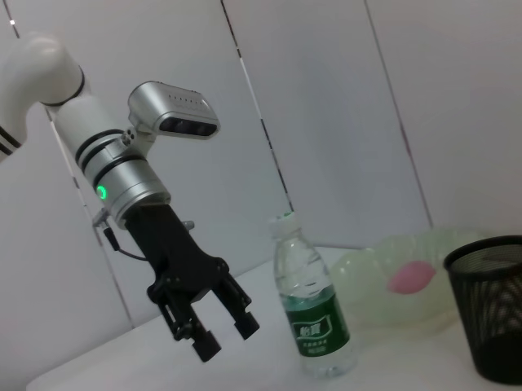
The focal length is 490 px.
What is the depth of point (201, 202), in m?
1.025
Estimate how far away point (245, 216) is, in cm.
106.5
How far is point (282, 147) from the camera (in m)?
1.046
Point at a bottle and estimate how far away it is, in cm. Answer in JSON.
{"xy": [307, 292], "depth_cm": 51.6}
